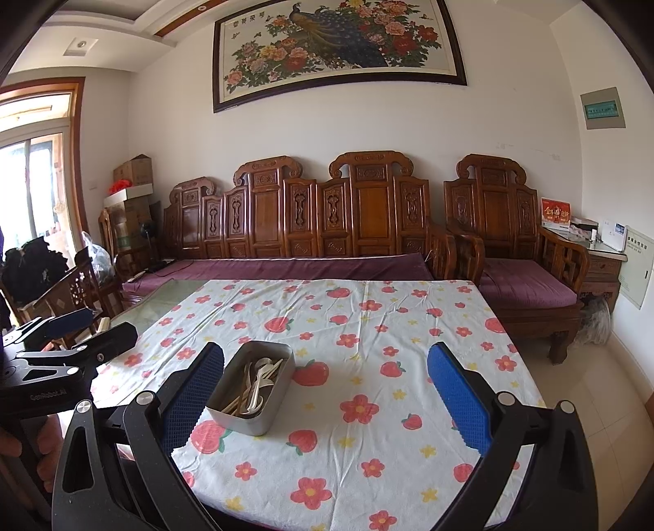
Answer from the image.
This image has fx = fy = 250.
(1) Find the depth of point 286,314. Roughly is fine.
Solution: Approximately 74 centimeters.
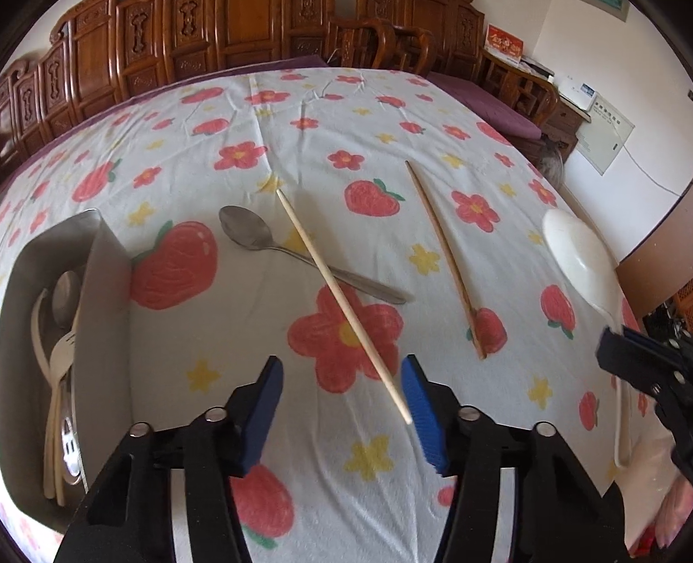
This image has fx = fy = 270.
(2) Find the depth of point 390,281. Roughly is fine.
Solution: Approximately 18 centimeters.
